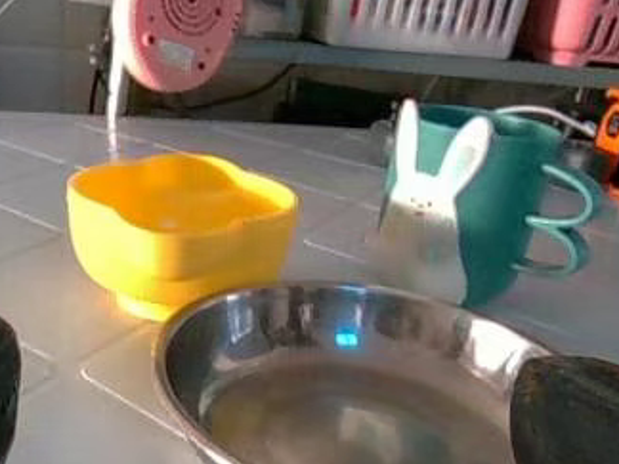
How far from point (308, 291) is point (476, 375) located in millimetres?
78

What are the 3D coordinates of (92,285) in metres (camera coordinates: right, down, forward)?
(-0.112, 0.027, 0.387)

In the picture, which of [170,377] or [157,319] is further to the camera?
[157,319]

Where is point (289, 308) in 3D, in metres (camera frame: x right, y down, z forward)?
(-0.009, 0.033, 0.332)

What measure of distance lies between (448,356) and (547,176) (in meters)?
0.11

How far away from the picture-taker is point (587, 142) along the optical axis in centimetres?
73.9

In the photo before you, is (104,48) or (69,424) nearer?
(69,424)

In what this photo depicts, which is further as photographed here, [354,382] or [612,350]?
[612,350]

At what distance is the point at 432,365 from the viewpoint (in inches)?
12.96

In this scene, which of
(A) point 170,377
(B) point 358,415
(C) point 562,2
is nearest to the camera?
(A) point 170,377

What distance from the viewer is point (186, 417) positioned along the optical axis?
0.769 feet

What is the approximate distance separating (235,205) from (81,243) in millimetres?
96

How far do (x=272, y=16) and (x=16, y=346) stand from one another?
786 millimetres

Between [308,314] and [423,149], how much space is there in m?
0.11

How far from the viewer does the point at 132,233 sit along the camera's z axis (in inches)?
12.27

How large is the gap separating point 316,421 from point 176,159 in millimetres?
195

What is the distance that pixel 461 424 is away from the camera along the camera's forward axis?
300 millimetres

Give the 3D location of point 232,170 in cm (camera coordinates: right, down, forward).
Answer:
(-4.3, -3.3, 42.4)

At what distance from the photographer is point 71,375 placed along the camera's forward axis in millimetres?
298

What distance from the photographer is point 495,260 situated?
15.71 inches

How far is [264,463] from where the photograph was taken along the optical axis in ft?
0.85

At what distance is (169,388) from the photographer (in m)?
0.25

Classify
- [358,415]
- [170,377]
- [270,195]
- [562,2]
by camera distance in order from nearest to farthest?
[170,377]
[358,415]
[270,195]
[562,2]
